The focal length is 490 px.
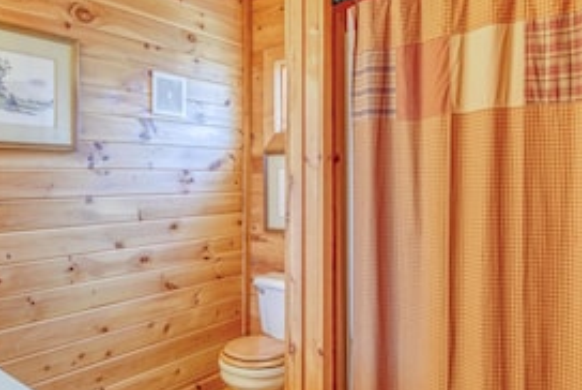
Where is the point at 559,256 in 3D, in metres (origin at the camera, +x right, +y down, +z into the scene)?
(0.63, 0.14, 1.31)

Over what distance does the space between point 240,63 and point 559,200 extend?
1.98 meters

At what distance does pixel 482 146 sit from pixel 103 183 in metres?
1.55

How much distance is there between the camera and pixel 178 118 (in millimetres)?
2461

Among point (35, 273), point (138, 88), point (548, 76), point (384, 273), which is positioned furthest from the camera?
point (138, 88)

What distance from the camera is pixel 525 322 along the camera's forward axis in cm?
131

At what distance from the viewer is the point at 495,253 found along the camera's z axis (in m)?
1.33

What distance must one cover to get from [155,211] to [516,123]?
1651 millimetres

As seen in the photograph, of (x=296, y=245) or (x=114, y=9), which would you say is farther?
(x=114, y=9)

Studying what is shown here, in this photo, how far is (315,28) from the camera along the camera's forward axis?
1.56 metres

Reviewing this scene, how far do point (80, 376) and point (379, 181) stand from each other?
1.53m

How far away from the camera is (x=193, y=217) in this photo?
2.60 metres

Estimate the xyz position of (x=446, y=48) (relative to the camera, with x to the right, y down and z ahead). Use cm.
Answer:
(40, -40, 138)

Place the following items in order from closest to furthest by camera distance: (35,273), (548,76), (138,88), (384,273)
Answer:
(548,76)
(384,273)
(35,273)
(138,88)

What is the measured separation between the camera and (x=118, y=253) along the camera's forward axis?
2.19 meters

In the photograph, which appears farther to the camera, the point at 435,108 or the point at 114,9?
the point at 114,9

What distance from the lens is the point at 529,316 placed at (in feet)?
4.30

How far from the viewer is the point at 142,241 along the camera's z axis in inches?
90.7

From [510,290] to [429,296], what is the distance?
199mm

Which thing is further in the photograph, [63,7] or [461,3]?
[63,7]

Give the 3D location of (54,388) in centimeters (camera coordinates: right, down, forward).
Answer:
(-100, 80, 194)

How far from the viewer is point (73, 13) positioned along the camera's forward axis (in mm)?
1950

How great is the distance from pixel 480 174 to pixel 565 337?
431mm
